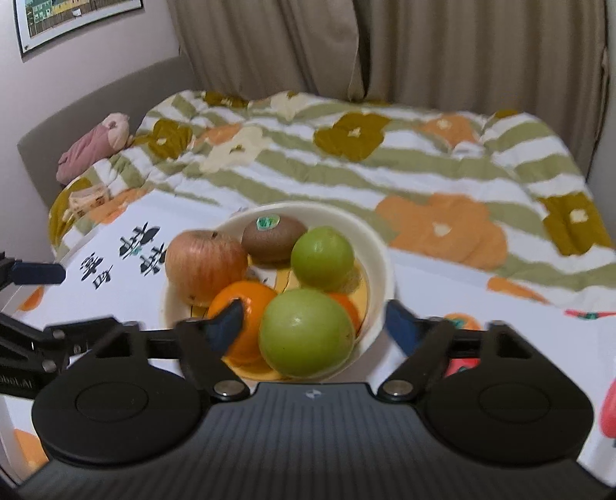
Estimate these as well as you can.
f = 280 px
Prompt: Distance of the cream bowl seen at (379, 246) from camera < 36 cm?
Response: Yes.

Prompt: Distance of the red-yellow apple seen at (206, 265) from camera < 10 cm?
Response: No.

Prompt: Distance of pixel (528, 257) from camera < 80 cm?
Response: Yes.

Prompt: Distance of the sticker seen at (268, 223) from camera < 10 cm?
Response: No.

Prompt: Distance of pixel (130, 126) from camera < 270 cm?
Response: Yes.

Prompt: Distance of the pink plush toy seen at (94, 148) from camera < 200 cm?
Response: Yes.

